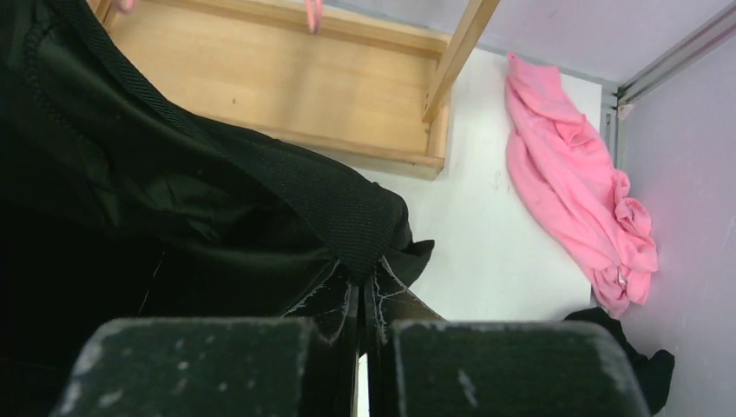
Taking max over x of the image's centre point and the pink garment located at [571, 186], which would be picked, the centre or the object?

The object

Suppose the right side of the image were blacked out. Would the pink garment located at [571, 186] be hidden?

Yes

